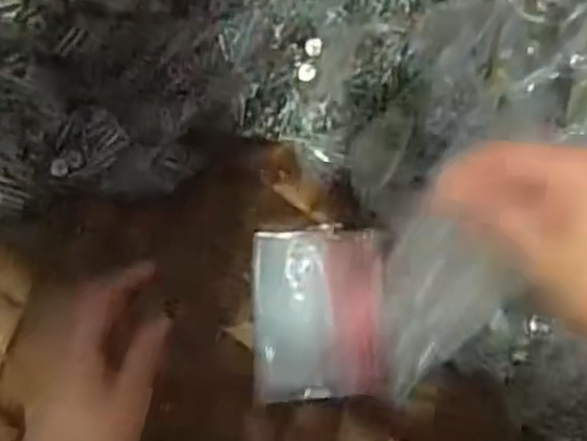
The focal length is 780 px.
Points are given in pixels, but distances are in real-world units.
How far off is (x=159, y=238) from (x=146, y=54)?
15.9cm

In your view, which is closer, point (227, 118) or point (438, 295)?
point (438, 295)

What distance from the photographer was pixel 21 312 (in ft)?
2.16

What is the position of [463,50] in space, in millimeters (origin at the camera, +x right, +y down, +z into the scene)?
(148, -148, 677)

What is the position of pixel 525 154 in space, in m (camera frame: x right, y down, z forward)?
(0.104, -0.030, 0.346)

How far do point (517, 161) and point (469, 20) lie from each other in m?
0.40

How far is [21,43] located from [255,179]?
221mm

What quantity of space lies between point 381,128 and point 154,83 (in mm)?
197

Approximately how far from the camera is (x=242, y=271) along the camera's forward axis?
685 millimetres

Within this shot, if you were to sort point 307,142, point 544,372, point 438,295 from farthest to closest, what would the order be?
point 307,142 > point 544,372 > point 438,295

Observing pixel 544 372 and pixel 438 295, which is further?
pixel 544 372

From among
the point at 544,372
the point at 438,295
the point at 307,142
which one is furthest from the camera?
the point at 307,142

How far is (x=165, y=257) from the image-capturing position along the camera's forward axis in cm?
68.5

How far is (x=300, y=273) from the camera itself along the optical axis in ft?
2.14

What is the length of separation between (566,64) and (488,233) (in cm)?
31.0

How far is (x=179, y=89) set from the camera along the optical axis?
2.175 feet

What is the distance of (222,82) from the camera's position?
2.192 feet

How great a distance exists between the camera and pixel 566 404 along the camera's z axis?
24.38 inches

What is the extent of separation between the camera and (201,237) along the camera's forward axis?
689mm

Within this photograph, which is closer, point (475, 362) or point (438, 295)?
point (438, 295)

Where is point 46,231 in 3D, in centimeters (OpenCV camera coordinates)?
(-21.1, 0.9, 66.0)

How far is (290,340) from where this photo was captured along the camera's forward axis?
63.3cm

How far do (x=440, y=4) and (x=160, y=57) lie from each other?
27.2 cm
